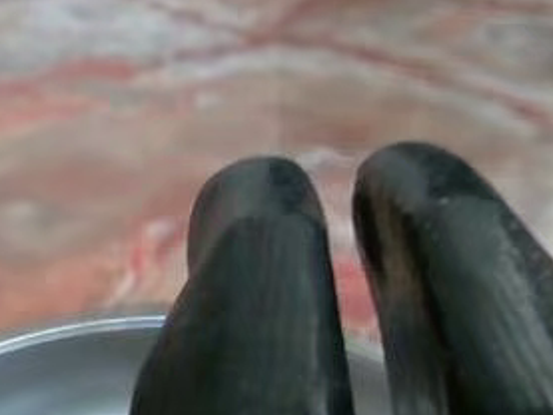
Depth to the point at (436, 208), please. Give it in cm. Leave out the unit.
8.2

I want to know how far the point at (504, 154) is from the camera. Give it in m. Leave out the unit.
0.390

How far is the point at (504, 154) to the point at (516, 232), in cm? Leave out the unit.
32.4

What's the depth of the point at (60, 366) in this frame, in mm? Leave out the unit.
210

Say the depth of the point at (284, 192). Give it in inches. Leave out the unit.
3.6

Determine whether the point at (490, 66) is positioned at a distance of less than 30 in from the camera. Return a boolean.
true

